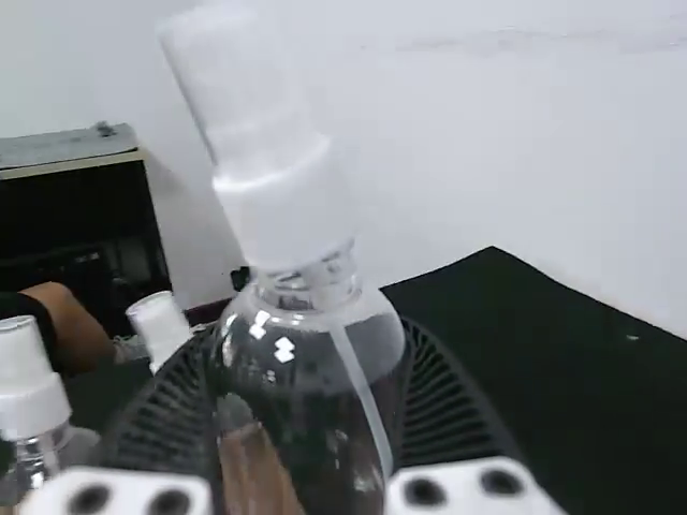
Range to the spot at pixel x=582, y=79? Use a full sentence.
The distance from the camera to the spot at pixel x=582, y=79 is 17.7 inches.
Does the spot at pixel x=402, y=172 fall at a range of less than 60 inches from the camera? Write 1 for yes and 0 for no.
1
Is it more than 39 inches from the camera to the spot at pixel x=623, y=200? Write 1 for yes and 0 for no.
0
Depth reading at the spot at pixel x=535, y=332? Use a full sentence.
The spot at pixel x=535, y=332 appears at a camera distance of 16.3 inches.
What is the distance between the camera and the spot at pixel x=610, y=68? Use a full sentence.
The camera is separated from the spot at pixel x=610, y=68 by 16.7 inches.
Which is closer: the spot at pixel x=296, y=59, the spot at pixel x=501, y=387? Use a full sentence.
Between the spot at pixel x=296, y=59 and the spot at pixel x=501, y=387, the one that comes first in depth is the spot at pixel x=501, y=387.
